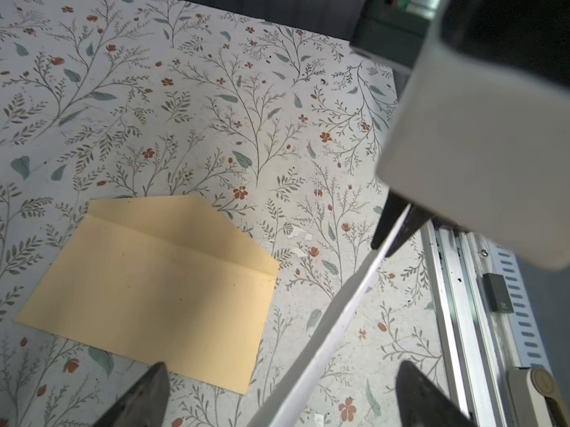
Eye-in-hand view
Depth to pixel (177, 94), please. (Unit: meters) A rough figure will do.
About 0.40 m.
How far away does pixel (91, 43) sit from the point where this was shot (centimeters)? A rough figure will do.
Somewhere near 42 cm.
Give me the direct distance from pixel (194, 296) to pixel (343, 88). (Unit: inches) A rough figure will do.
My estimate is 16 in.
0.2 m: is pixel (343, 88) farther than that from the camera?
Yes.
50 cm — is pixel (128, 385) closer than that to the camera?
Yes.
